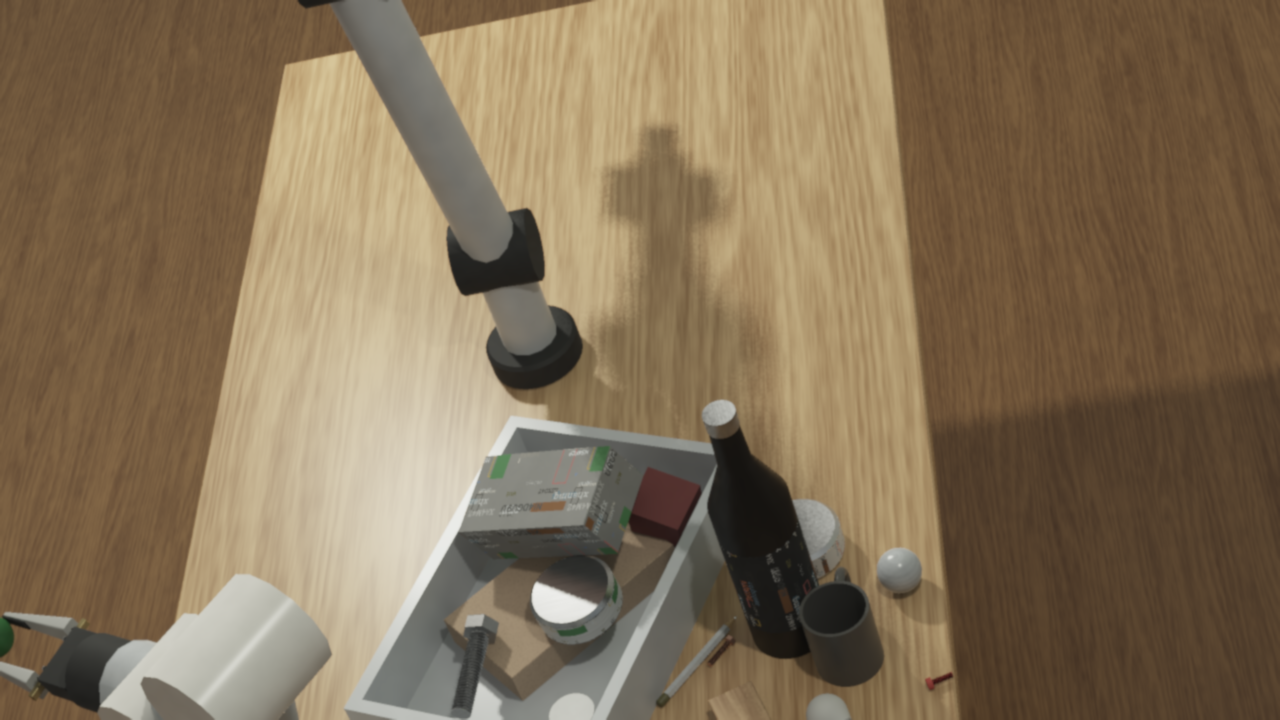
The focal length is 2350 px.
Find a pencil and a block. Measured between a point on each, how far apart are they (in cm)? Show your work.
Pencil: pixel (694, 663), depth ≈ 223.3 cm
Block: pixel (663, 505), depth ≈ 229.2 cm
Offset across the image ≈ 14.9 cm
Depth offset = 229.2 - 223.3 = 5.9 cm
Total distance = √(offset across the image² + depth offset²) = √(14.9² + 5.9²) = 16.0 cm
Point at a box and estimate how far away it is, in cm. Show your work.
Location: (551, 503)
Opposite edges: (548, 451), (552, 556)
Size in the image = √((552 - 548)² + (556 - 451)²) = 105 px
Real size ≈ 10.2 cm
Depth = focal length · real size / size in the image = 2350 · 10.2 / 105 = 228.3 cm
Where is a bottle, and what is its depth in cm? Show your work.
Location: (758, 537)
Opposite edges: (718, 542), (796, 516)
Size in the image = √((796 - 718)² + (542 - 516)²) = 82 px
Real size ≈ 7.4 cm
Depth = focal length · real size / size in the image = 2350 · 7.4 / 82 = 212.1 cm
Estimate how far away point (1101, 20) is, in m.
3.980
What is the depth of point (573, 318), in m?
2.590
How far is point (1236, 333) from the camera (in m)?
3.398
